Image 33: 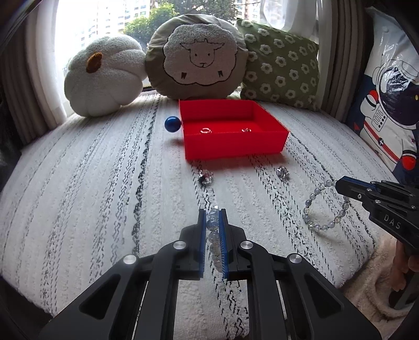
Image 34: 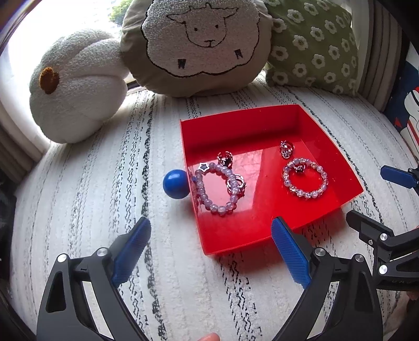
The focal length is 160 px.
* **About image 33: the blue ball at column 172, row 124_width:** 3.5cm
